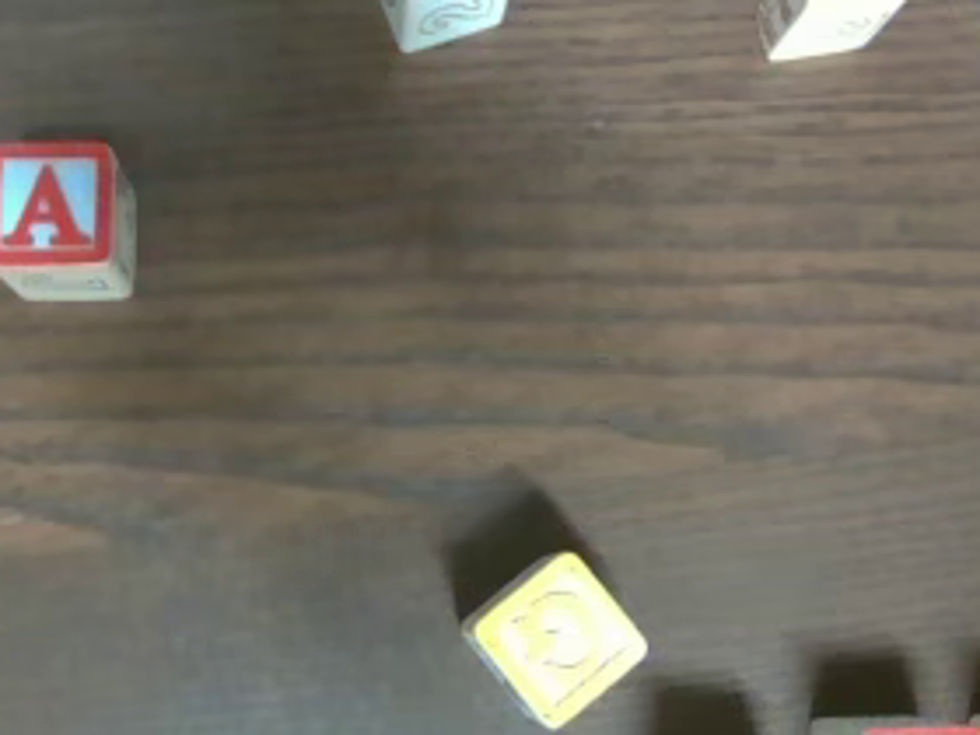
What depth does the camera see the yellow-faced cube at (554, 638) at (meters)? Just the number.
0.260
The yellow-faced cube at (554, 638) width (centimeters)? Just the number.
3.1
